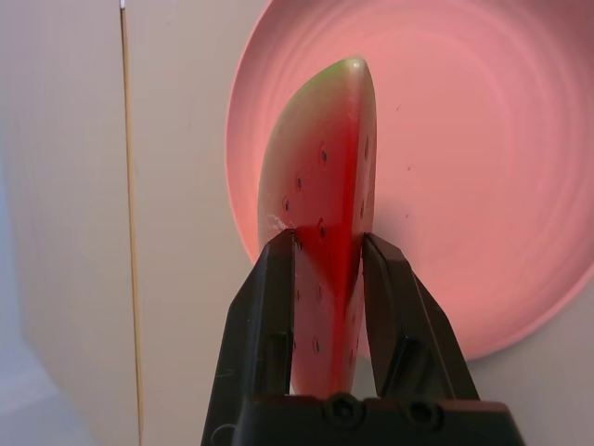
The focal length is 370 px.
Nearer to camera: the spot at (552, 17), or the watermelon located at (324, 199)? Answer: The watermelon located at (324, 199).
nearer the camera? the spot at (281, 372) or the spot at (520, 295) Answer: The spot at (281, 372).
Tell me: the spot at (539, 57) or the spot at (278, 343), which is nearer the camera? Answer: The spot at (278, 343).
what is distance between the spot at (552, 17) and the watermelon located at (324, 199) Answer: 4.3 inches.
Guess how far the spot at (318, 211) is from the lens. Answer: 4.5 inches.
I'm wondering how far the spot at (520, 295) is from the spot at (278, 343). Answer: 4.7 inches.
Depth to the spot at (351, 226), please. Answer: 4.2 inches.
